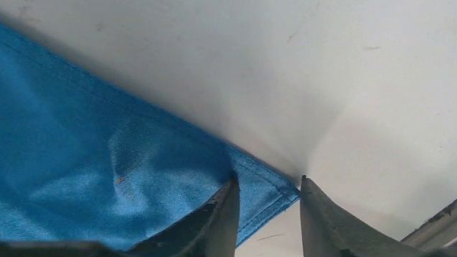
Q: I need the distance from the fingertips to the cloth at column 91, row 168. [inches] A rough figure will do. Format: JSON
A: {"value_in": 3}
